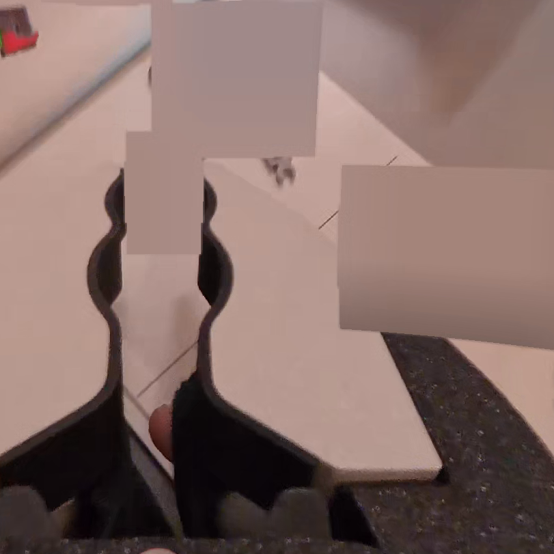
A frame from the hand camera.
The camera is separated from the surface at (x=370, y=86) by 7.6 inches.
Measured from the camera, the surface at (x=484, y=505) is 2.7 inches away.
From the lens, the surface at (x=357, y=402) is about 3.0 inches away.
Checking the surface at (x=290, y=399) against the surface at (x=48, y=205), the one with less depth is the surface at (x=290, y=399).
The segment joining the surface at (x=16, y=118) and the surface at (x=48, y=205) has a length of 3.8 inches.
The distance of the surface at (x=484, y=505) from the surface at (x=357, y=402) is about 0.6 inches.
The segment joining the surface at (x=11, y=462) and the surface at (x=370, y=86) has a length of 6.7 inches.
